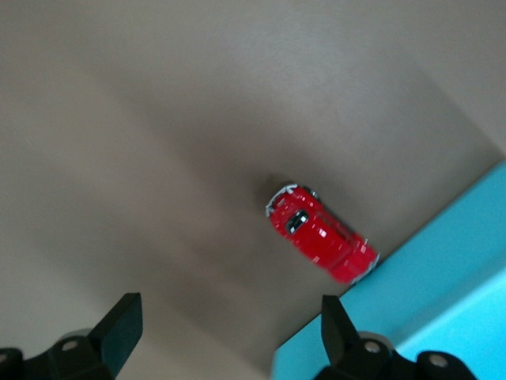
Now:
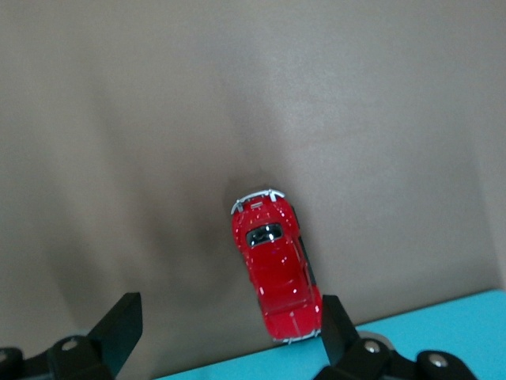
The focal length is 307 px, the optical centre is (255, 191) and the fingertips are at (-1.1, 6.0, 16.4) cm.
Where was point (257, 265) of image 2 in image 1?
[304, 243]
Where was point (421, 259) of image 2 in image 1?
[428, 171]
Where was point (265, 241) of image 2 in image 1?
[301, 224]
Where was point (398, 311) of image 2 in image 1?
[430, 218]
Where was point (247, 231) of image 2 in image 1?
[285, 223]
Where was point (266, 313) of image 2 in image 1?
[328, 270]
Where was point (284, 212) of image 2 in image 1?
[303, 196]
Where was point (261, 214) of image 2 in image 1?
[288, 206]
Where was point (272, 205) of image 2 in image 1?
[292, 196]
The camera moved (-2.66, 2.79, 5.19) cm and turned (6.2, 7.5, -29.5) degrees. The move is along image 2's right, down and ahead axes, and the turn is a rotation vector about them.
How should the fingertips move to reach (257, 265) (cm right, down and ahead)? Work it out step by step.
Match in image 1: (304, 243)
Lens distortion: small
Corrected for the turn = (304, 243) rotated by (-6.2, -7.5, 29.5) degrees = (225, 284)
Disparity in x = 225 − 257 = -32 px
Pixels from centre = 225 − 255 = -30 px
Depth = (focal length × move right − pixels from centre × move ahead) ÷ disparity = (307 × (-2.66) − (-30) × 5.19) ÷ (-32) = (-816.62 − (-155.7)) ÷ (-32) = -660.92 ÷ (-32) = 20.7 cm
Right of the camera = (x − centre x) × depth ÷ focal length = (257 − 255) × 20.7 ÷ 307 = 0.1 cm
Down from the camera = (y − centre y) × depth ÷ focal length = (265 − 191) × 20.7 ÷ 307 = 5.0 cm
Offset = (right, down, depth) − fingertips = (0.1, 5.0, 20.7) − (-1.1, 6.0, 16.4) = (1.2, -1.0, 4.3) cm
Between the fingers? no
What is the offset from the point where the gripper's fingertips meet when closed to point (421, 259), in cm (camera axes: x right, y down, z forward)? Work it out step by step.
Match in image 1: (428, 171)
Lens distortion: small
Corrected for the turn = (428, 171) rotated by (-6.2, -7.5, 29.5) degrees = (362, 277)
Disparity in x = 362 − 421 = -59 px
Pixels from centre = 362 − 255 = 107 px
Depth = (focal length × move right − pixels from centre × move ahead) ÷ disparity = (307 × (-2.66) − 107 × 5.19) ÷ (-59) = (-816.62 − 555.33) ÷ (-59) = -1371.95 ÷ (-59) = 23.3 cm
Right of the camera ≈ 12.8 cm
Down from the camera ≈ 5.2 cm
Offset = (right, down, depth) − fingertips = (12.8, 5.2, 23.3) − (-1.1, 6.0, 16.4) = (13.9, -0.8, 6.9) cm
Between the fingers? no
